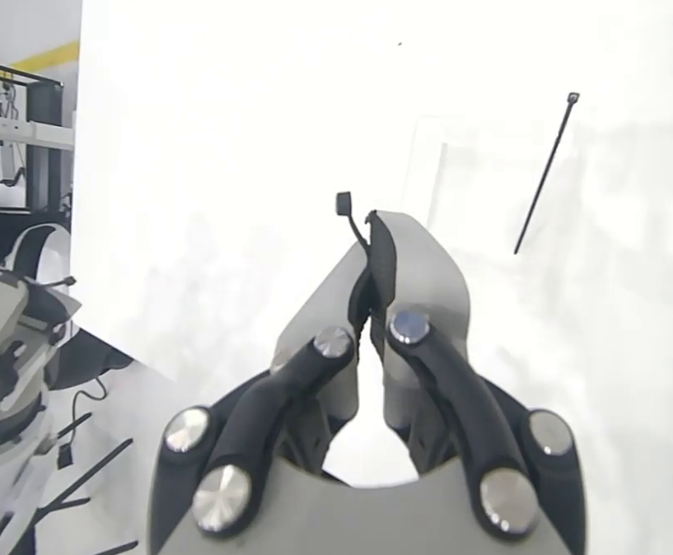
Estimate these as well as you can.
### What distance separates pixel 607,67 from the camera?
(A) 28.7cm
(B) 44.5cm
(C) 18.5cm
(C)

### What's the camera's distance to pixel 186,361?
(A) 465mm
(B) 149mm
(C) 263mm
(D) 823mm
(A)

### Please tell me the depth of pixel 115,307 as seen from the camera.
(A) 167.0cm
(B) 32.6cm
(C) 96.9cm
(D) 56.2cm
(D)

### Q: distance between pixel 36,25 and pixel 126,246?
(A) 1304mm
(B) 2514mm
(B)

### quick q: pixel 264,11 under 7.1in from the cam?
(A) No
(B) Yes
(A)

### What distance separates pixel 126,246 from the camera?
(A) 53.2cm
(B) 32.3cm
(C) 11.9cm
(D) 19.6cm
(A)

